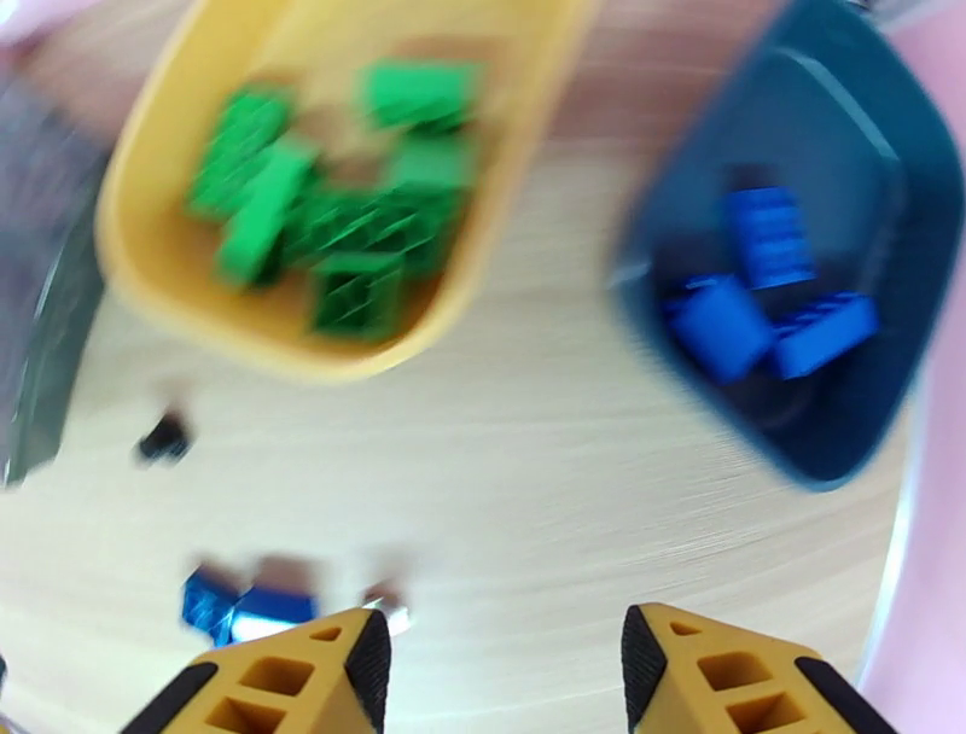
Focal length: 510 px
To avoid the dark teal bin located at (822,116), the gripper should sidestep left.
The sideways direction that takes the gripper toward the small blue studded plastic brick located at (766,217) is right.
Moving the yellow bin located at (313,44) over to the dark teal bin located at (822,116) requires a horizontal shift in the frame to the right.
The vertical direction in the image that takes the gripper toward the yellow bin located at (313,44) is up.
